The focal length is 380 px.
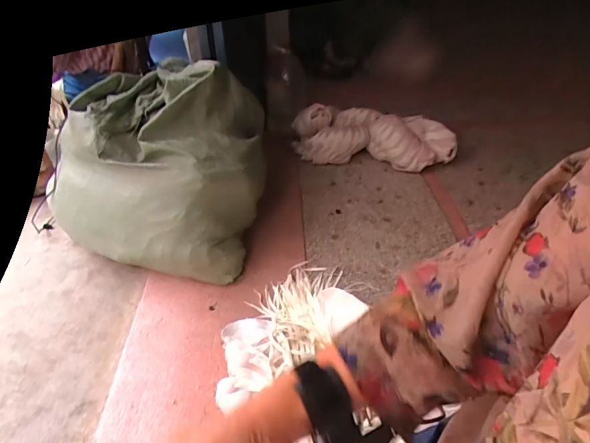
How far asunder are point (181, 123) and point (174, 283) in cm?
48.7

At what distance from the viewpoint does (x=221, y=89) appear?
109.0 cm

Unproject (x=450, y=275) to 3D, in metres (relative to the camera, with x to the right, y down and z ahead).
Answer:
(0.131, 0.046, 0.319)

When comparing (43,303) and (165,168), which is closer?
(165,168)

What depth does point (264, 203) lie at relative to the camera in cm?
144.5

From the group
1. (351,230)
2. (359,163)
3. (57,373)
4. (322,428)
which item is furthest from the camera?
(359,163)

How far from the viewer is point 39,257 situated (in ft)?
4.464

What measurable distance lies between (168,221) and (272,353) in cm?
47.1

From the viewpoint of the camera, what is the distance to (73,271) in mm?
1242

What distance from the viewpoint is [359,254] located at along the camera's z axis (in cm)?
128.9

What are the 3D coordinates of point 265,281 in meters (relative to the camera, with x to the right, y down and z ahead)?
(-0.094, 0.191, 1.191)

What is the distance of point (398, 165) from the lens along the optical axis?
1699mm

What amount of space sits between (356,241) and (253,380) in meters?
0.700

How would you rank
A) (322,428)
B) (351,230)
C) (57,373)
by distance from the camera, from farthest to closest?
(351,230)
(57,373)
(322,428)

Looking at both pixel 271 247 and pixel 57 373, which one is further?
pixel 271 247

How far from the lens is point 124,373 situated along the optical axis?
97.1cm

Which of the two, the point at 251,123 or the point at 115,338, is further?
the point at 251,123

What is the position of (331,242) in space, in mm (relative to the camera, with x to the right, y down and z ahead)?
(129, 74, 1330)

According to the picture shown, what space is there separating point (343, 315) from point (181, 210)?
539 millimetres

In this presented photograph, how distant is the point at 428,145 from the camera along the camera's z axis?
1738 millimetres

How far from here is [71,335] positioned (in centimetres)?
108.2

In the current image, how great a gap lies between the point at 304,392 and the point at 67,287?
3.850 ft

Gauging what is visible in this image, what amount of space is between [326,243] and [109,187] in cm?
71.0
